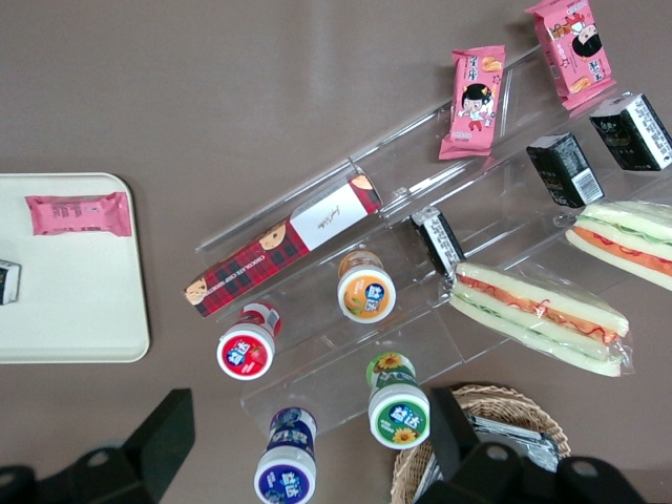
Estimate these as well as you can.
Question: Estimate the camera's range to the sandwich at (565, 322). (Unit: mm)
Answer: 328 mm

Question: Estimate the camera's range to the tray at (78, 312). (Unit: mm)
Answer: 564 mm

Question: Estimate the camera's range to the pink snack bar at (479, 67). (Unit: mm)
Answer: 433 mm

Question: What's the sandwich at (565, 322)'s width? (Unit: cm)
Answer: 6.0 cm

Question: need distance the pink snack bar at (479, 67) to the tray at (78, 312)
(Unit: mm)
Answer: 605 mm

